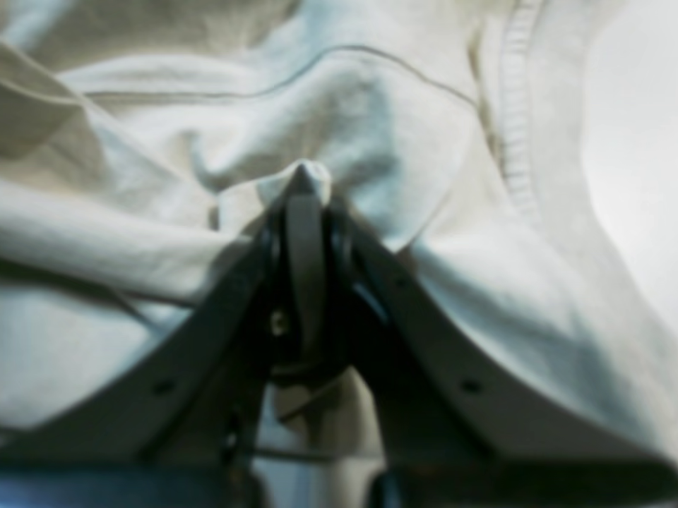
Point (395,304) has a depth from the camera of 7.7 cm.
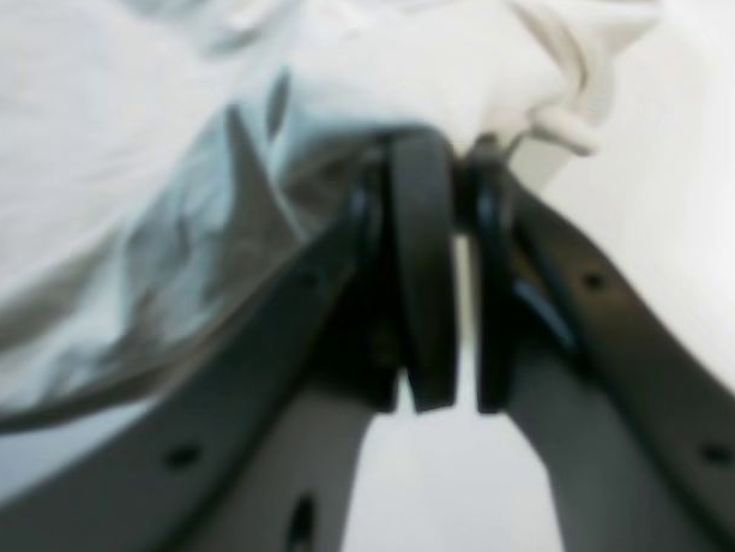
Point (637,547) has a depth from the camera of 6.1 cm.
